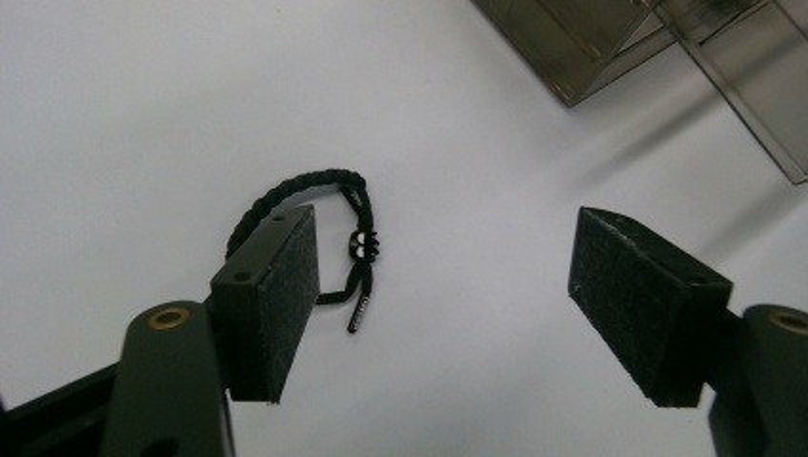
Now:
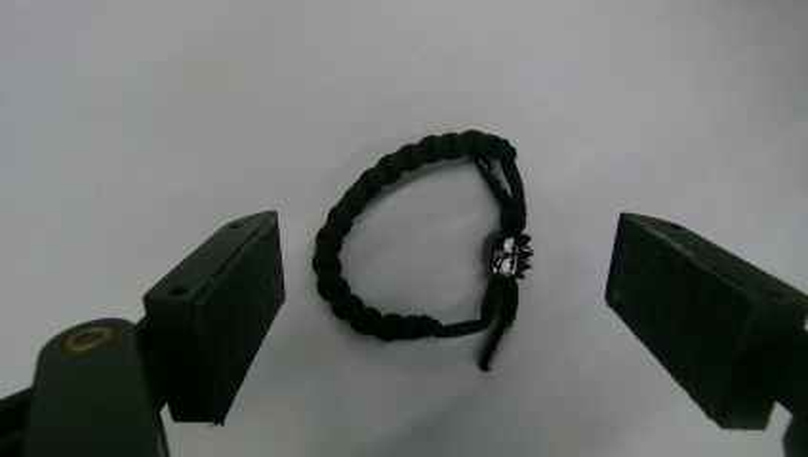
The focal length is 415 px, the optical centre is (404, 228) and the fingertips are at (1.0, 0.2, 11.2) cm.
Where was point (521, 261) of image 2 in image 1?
[370, 247]
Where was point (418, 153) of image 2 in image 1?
[295, 184]
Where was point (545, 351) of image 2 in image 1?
[398, 318]
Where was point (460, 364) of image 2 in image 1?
[334, 330]
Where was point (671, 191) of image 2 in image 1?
[472, 203]
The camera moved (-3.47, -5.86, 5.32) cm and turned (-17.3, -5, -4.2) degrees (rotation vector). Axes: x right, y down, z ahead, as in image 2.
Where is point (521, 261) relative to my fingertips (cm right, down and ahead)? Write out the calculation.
Match in image 1: (370, 247)
Lens distortion: small
Without the rotation = (370, 247) rotated by (17.3, 5, 4.2) degrees = (409, 118)
Disparity in y = 118 - 261 = -143 px
Pixels from centre = 118 - 228 = -110 px
Depth = (focal length * move down - pixels from centre * move ahead) / disparity = (415 * (-5.86) - (-110) * 5.32) / (-143) = (-2431.9 - (-585.2)) / (-143) = -1846.7 / (-143) = 12.9 cm
Right of the camera = (x - centre x) * depth / focal length = (521 - 404) * 12.9 / 415 = 3.6 cm
Down from the camera = (y - centre y) * depth / focal length = (261 - 228) * 12.9 / 415 = 1.0 cm
From the fingertips = (right, down, depth) - fingertips = (3.6, 1.0, 12.9) - (1.0, 0.2, 11.2) = (2.6, 0.8, 1.7) cm
Is that point where the fingertips would close? maybe
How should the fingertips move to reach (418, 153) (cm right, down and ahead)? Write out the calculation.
Match in image 1: (295, 184)
Lens distortion: small
Without the rotation = (295, 184) rotated by (17.3, 5, 4.2) degrees = (334, 44)
Disparity in y = 44 - 153 = -109 px
Pixels from centre = 44 - 228 = -184 px
Depth = (focal length * move down - pixels from centre * move ahead) / disparity = (415 * (-5.86) - (-184) * 5.32) / (-109) = (-2431.9 - (-978.88)) / (-109) = -1453.02 / (-109) = 13.3 cm
Right of the camera = (x - centre x) * depth / focal length = (418 - 404) * 13.3 / 415 = 0.4 cm
Down from the camera = (y - centre y) * depth / focal length = (153 - 228) * 13.3 / 415 = -2.4 cm
From the fingertips = (right, down, depth) - fingertips = (0.4, -2.4, 13.3) - (1.0, 0.2, 11.2) = (-0.6, -2.6, 2.1) cm
Is that point where the fingertips would close? no
